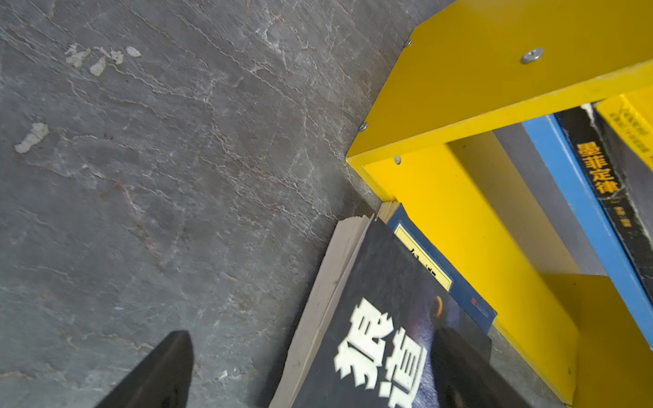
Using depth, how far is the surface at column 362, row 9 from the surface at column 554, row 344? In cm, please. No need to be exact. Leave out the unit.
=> 49
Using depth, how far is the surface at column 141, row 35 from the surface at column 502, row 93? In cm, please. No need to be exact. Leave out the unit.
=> 22
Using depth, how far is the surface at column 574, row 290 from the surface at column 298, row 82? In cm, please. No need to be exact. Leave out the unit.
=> 57
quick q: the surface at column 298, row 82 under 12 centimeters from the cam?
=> no
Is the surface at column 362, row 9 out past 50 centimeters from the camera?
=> no
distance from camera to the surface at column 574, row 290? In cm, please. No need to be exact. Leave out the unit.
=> 54
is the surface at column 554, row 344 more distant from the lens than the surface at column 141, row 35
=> yes
